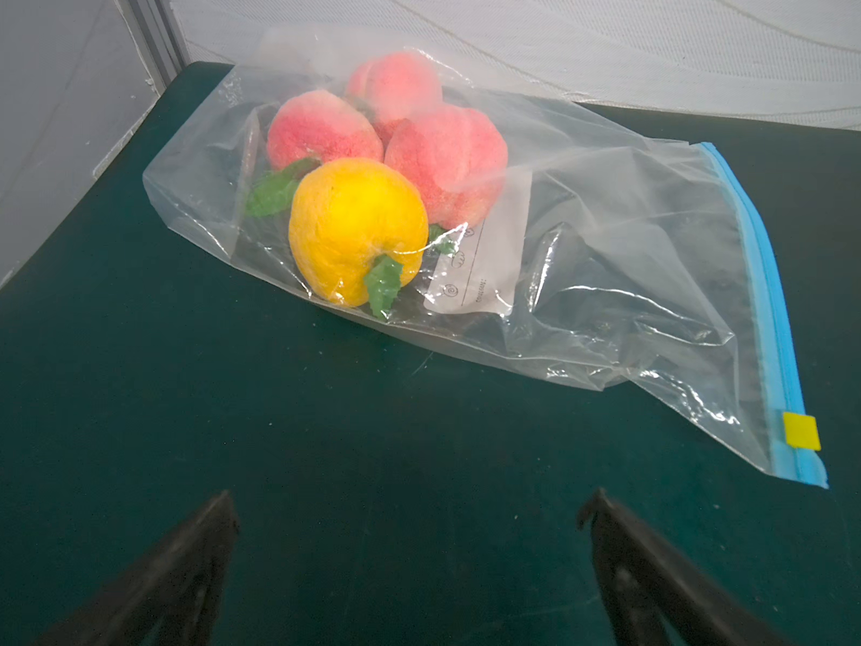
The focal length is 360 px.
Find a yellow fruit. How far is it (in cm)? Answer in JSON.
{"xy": [356, 214], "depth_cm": 17.2}
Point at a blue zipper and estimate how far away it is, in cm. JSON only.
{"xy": [795, 463], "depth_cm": 14.4}
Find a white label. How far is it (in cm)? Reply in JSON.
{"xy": [475, 278], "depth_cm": 21.2}
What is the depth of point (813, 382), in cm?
19.0
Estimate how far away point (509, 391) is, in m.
0.182
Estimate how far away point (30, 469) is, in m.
0.154
